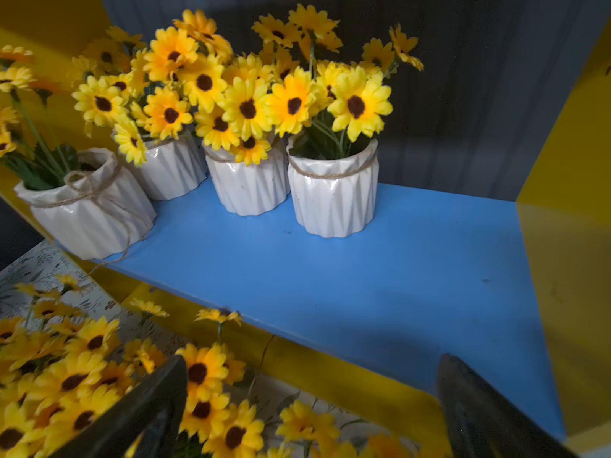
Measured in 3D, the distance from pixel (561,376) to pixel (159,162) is forty-one centimetres.
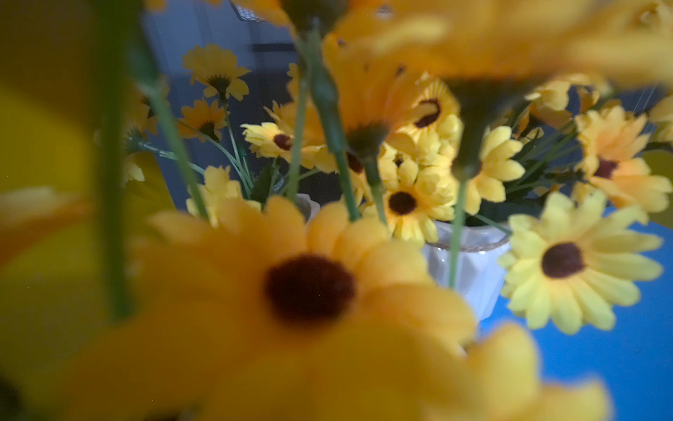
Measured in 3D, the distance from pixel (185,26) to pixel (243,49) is six centimetres.
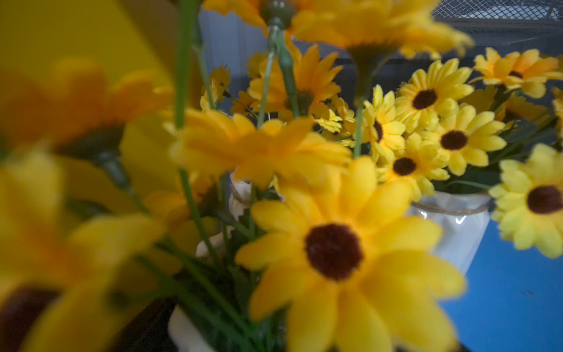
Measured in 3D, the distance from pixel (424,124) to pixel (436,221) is seven centimetres.
